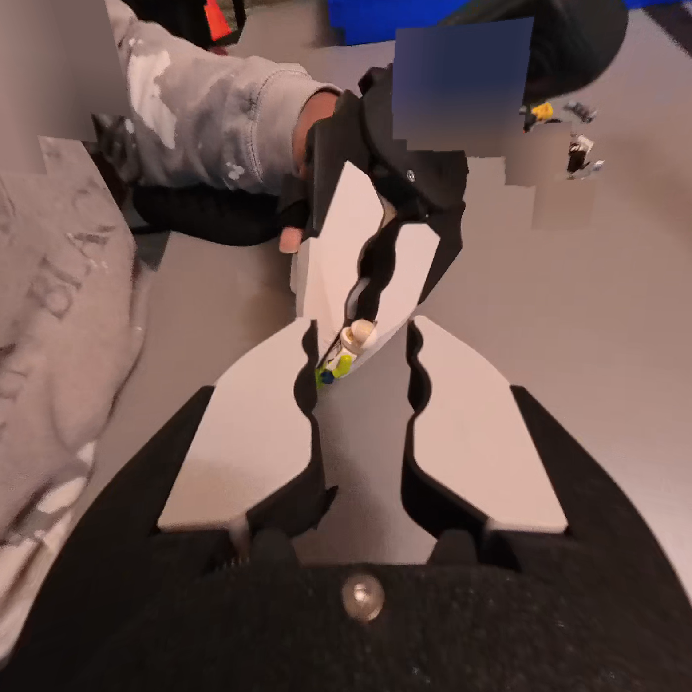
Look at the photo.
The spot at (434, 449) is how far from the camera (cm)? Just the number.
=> 7.5
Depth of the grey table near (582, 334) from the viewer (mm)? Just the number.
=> 236
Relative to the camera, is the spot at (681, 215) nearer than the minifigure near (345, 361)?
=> No.
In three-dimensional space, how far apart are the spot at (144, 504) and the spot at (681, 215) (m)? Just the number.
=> 0.392
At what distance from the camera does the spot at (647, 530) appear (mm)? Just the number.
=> 59
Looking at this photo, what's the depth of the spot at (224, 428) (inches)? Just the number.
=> 3.2
